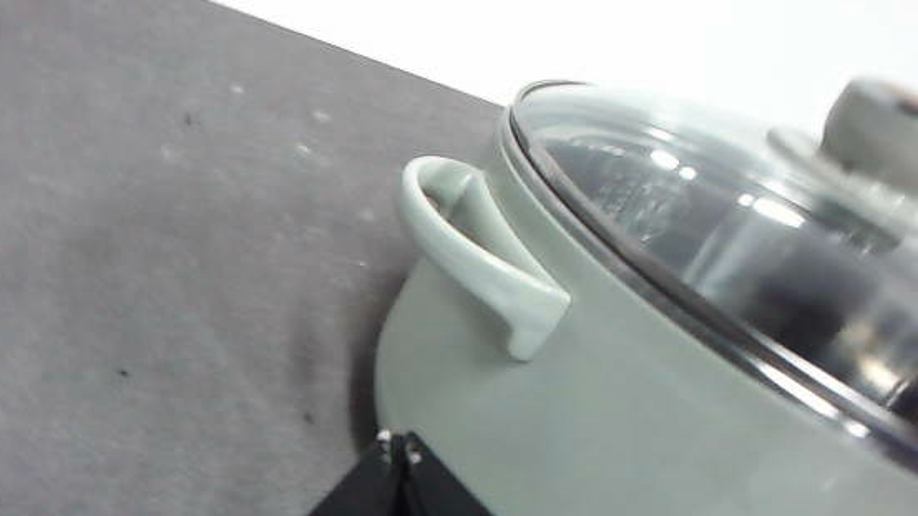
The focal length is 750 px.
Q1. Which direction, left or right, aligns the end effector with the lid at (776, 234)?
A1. Right.

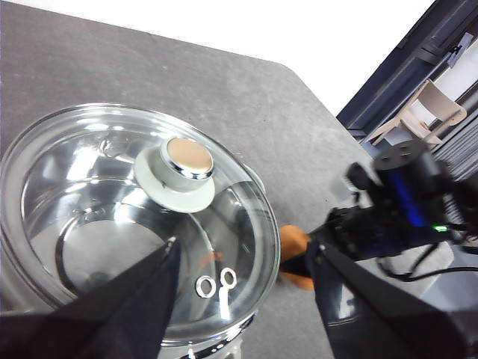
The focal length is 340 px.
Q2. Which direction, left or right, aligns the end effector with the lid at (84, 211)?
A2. Left.

